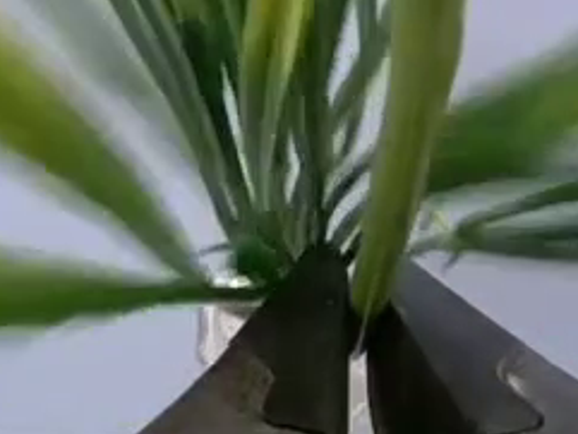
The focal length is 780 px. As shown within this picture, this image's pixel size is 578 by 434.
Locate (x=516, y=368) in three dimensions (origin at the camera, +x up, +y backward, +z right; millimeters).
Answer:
(-13, -71, 20)

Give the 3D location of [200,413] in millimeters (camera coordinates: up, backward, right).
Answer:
(-16, -64, -7)

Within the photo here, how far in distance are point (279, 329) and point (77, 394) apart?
0.787 feet

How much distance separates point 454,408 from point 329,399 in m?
0.010

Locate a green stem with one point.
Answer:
[413,123]

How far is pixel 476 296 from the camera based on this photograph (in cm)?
29.9

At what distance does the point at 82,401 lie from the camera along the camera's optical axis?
298 millimetres

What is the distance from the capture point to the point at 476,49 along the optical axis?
34.5 cm

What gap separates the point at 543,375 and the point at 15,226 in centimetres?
29.6

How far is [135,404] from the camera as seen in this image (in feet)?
0.969

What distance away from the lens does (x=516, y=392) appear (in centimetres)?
6.7

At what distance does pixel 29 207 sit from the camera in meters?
0.335

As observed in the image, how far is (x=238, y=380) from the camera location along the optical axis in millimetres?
69

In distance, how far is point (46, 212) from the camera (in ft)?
1.093
